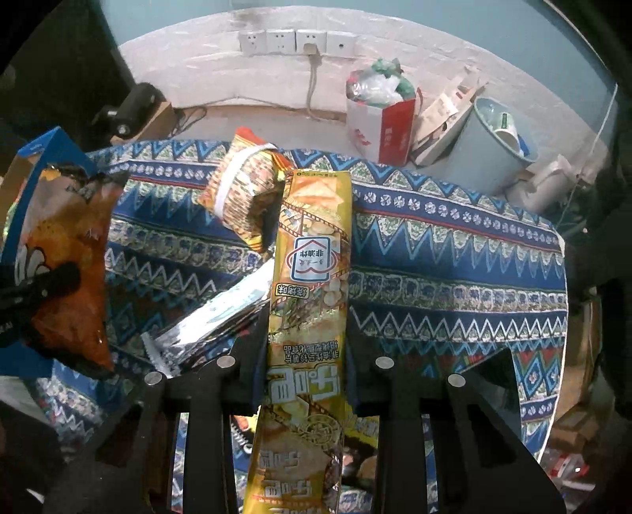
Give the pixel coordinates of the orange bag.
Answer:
[67, 253]

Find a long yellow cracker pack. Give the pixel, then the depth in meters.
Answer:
[312,285], 0.107 meters

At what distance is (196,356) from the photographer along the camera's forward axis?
16.9 cm

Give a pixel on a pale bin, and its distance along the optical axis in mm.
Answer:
(494, 146), 419 mm

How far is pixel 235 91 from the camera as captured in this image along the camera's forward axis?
0.691 meters

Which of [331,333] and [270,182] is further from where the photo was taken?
[270,182]

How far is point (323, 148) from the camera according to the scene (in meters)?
0.708

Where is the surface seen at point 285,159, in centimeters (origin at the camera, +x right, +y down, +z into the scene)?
(-1.6, -7.6, 18.2)

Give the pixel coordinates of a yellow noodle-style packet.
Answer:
(245, 194)

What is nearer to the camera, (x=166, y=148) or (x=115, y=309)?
(x=115, y=309)

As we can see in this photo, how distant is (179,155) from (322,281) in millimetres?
227

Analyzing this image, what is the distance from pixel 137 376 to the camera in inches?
6.72

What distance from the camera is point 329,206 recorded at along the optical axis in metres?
0.128

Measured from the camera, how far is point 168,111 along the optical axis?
0.710 m

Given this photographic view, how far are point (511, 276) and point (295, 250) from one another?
0.796 feet

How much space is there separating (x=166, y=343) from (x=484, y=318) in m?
0.291

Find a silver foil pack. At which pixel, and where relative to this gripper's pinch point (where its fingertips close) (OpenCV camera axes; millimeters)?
(213,320), offset (-71, 13, 43)

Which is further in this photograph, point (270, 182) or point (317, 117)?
point (317, 117)

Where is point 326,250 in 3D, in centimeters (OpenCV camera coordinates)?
(1.0, -0.3, 11.5)

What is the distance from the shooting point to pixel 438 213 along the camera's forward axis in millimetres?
205

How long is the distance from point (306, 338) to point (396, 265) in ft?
0.454

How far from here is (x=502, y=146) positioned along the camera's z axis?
0.395 metres
